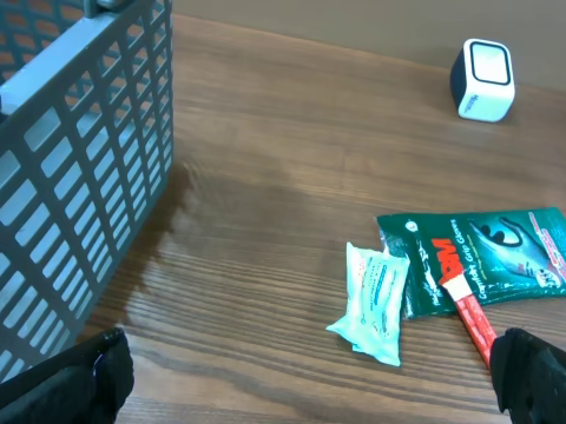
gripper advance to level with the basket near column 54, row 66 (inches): 5.1
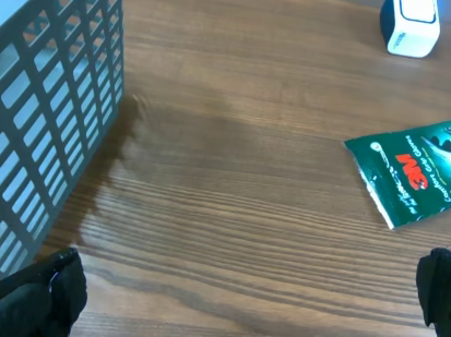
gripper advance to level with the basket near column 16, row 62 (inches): 6.0
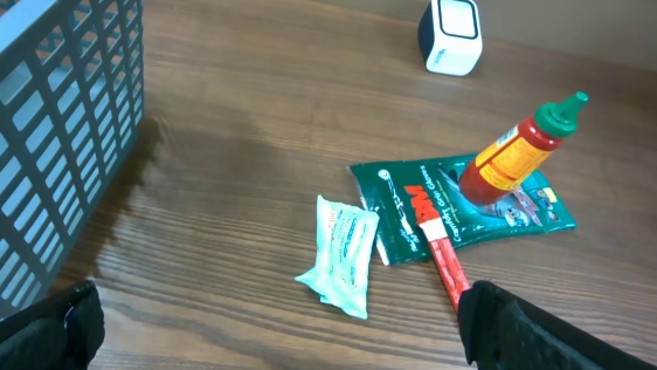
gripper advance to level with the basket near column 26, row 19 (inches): 5.1
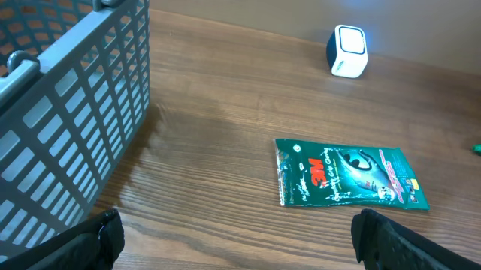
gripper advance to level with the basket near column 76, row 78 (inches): 6.5
